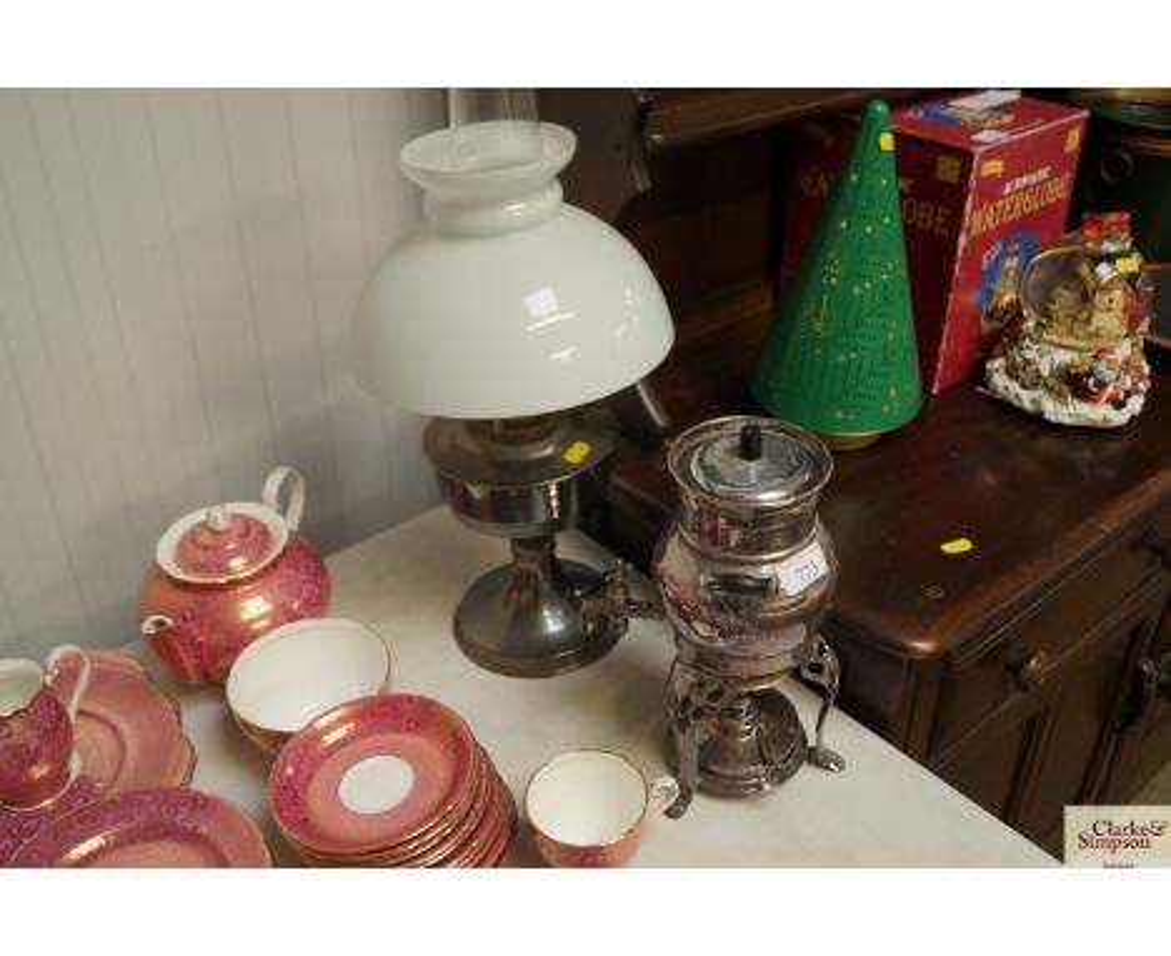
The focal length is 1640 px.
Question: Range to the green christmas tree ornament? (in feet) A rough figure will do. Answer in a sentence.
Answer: The image puts the green christmas tree ornament at a depth of 5 feet.

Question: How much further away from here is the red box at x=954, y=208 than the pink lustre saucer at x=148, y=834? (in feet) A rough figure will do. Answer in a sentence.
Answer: The range offset of the red box at x=954, y=208 beyond the pink lustre saucer at x=148, y=834 is 1 foot.

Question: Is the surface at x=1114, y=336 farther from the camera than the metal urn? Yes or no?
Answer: yes

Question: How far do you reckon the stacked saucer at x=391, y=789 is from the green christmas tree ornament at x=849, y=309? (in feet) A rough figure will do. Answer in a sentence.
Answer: Between the stacked saucer at x=391, y=789 and the green christmas tree ornament at x=849, y=309, the distance is 2 feet.

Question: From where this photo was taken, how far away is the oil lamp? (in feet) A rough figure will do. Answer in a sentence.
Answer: Along the camera's viewing axis, the oil lamp is 4 feet out.

